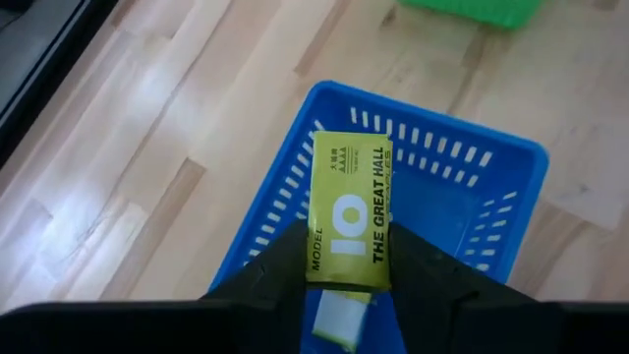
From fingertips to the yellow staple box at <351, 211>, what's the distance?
1.5 cm
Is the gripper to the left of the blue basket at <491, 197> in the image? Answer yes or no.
Yes
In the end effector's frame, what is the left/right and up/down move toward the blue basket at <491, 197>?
Right by 9.7 cm, down by 2.1 cm
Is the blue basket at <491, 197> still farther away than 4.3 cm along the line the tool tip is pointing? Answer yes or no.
Yes
